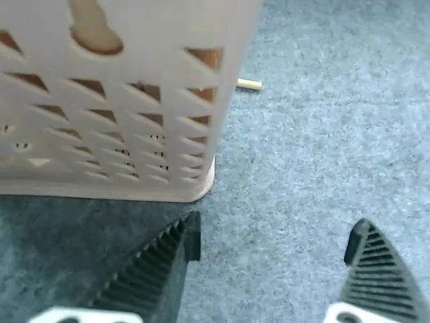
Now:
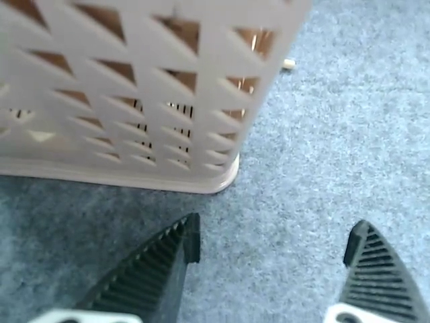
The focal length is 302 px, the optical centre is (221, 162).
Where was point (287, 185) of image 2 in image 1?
[258, 191]
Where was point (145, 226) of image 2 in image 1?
[133, 233]
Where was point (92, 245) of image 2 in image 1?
[86, 252]
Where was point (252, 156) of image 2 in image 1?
[227, 167]
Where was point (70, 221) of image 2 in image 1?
[65, 232]
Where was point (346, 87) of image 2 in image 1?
[308, 102]
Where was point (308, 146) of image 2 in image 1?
[275, 156]
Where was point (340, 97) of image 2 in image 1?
[303, 112]
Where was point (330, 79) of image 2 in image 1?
[294, 97]
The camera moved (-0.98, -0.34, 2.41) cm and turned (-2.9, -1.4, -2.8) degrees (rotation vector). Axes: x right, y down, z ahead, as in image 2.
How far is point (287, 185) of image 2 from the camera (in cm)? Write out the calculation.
Match in image 1: (258, 191)
Lens distortion: small
Without the rotation = (258, 191) rotated by (2.9, 1.4, 2.8) degrees = (264, 178)
Disparity in x = 264 − 287 = -23 px
Pixels from centre = 264 − 221 = 43 px
Depth = (focal length × move right − pixels from centre × move ahead) ÷ disparity = (302 × (-0.98) − 43 × 2.41) ÷ (-23) = (-295.96 − 103.63) ÷ (-23) = -399.59 ÷ (-23) = 17.4 cm
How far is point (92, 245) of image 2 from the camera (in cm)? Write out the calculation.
Match in image 1: (86, 252)
Lens distortion: small
Without the rotation = (86, 252) rotated by (2.9, 1.4, 2.8) degrees = (93, 228)
Disparity in y = 228 − 245 = -17 px
Pixels from centre = 228 − 162 = 66 px
Depth = (focal length × move down − pixels from centre × move ahead) ÷ disparity = (302 × (-0.34) − 66 × 2.41) ÷ (-17) = (-102.68 − 159.06) ÷ (-17) = -261.74 ÷ (-17) = 15.4 cm
